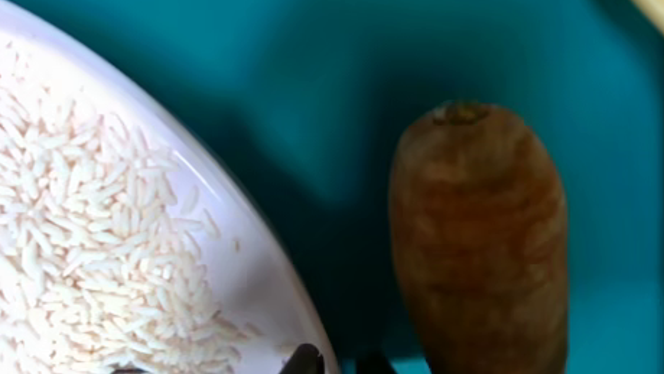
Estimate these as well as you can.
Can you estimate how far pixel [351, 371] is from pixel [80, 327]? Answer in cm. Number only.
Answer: 5.6
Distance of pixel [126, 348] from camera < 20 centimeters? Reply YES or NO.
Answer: YES
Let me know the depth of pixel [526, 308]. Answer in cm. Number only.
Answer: 7.1
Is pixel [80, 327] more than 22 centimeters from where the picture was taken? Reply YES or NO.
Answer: NO
